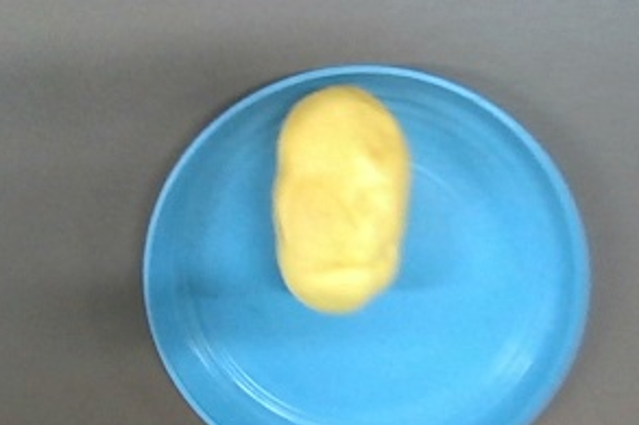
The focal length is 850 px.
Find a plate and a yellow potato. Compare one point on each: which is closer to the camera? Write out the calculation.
Plate: at (391, 393), depth ≈ 41.2 cm
Yellow potato: at (343, 184), depth ≈ 33.3 cm
Comparison: 33.3 < 41.2
Closer: yellow potato
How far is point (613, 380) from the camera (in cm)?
41.3
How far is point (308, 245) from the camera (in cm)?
33.9
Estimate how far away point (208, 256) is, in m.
0.392
